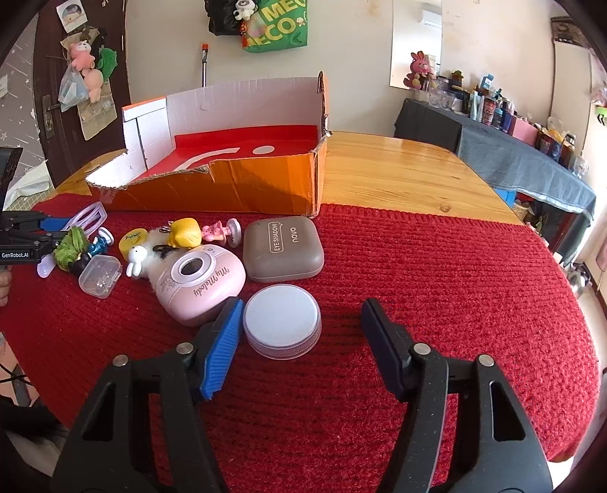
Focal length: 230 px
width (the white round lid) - 0.04 m
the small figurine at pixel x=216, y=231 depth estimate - 0.15 m
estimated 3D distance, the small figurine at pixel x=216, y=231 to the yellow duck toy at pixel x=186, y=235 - 0.02 m
